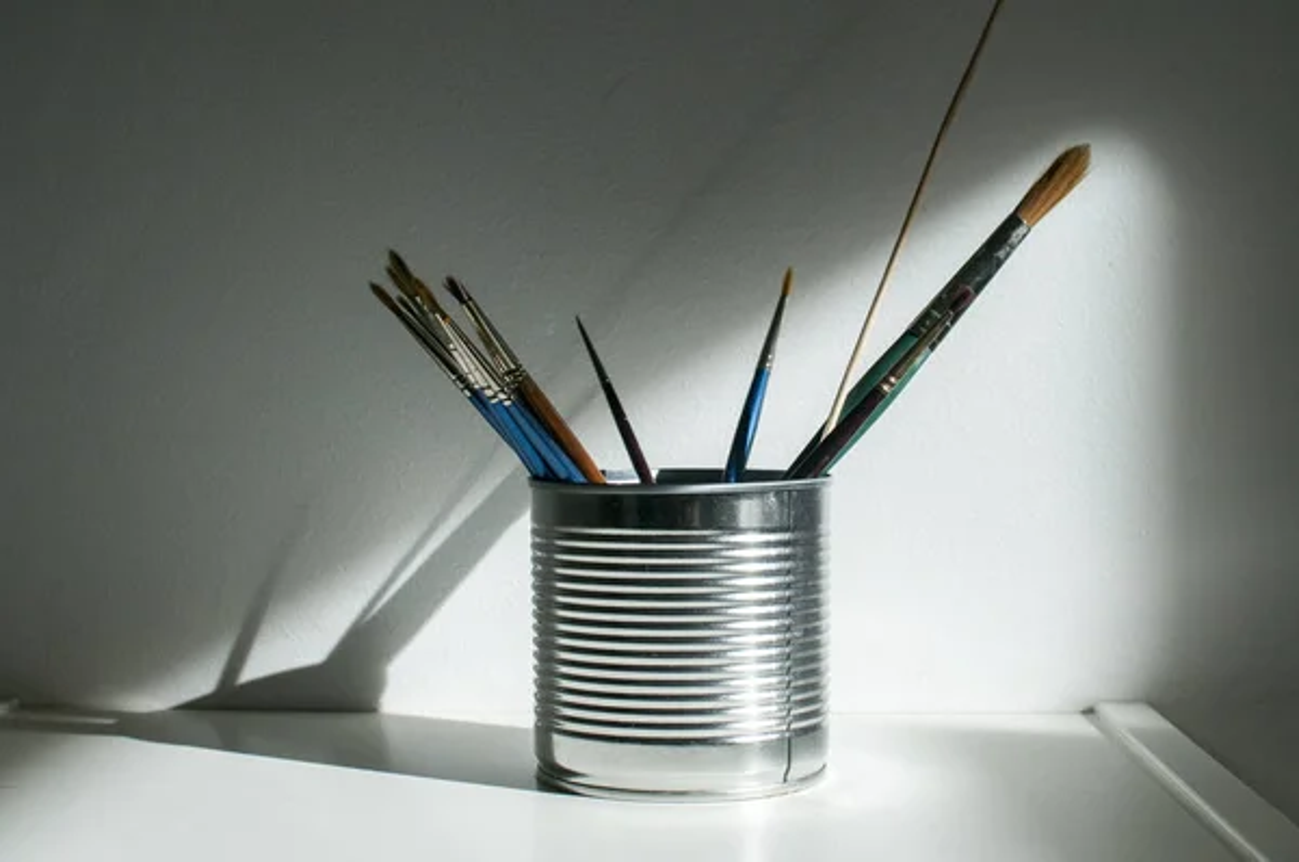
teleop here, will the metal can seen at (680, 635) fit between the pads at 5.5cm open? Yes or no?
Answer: No.
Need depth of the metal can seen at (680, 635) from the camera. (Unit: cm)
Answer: 88.5cm, roughly.
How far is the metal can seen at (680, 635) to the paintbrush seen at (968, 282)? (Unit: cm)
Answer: 14.9cm
